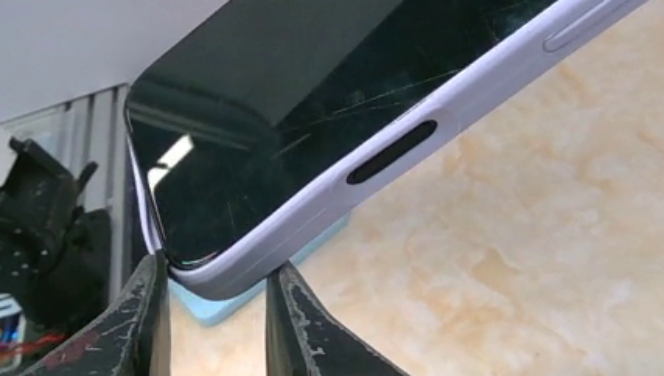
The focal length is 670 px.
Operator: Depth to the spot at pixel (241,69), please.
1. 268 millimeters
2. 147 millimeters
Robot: 2.
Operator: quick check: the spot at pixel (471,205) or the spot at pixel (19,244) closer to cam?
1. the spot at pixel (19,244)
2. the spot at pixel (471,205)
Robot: 1.
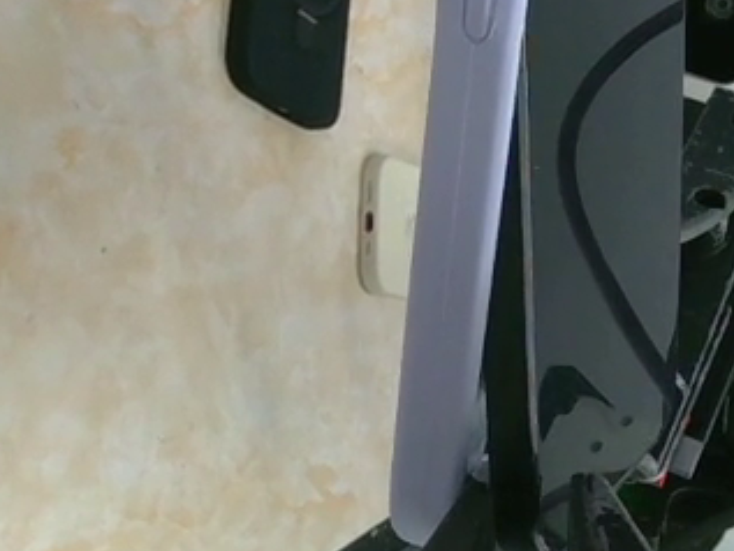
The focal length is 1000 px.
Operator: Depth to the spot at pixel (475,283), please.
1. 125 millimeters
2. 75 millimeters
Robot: 1.
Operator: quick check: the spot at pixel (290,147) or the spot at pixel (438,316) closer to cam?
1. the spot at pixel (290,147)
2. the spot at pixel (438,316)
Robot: 2.
